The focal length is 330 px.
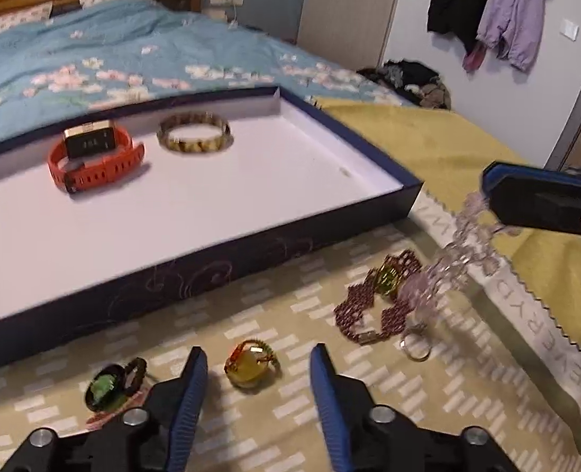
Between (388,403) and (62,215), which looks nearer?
(388,403)

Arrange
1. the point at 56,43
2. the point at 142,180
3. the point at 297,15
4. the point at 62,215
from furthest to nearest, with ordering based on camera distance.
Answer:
the point at 297,15
the point at 56,43
the point at 142,180
the point at 62,215

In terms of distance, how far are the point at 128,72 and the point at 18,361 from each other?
763 millimetres

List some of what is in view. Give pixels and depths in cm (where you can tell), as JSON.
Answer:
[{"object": "orange watch", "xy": [93, 157]}, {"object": "amber bangle", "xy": [194, 134]}, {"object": "yellow ring", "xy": [250, 368]}, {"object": "shallow navy tray", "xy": [170, 269], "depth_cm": 12.5}, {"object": "small metal ring", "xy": [415, 347]}, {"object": "green brooch", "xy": [109, 388], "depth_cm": 9.4}]

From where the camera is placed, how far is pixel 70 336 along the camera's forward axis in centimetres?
11.3

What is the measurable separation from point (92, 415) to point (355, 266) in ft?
0.503

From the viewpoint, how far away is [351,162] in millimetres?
266

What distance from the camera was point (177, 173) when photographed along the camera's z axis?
0.706 feet

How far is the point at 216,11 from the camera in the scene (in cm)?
189.7

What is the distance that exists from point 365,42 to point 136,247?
86.99 inches

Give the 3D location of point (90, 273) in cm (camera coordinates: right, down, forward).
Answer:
(-10.1, 1.7, 14.3)

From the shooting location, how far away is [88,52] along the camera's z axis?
0.748m

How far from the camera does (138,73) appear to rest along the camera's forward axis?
65.3 centimetres

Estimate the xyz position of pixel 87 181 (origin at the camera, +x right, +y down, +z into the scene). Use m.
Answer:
(-0.130, -0.039, 0.181)

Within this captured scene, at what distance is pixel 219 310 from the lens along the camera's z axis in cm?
14.6

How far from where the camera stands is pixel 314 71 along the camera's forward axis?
855mm

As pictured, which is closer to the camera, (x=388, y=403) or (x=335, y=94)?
(x=388, y=403)

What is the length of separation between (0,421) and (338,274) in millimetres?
185
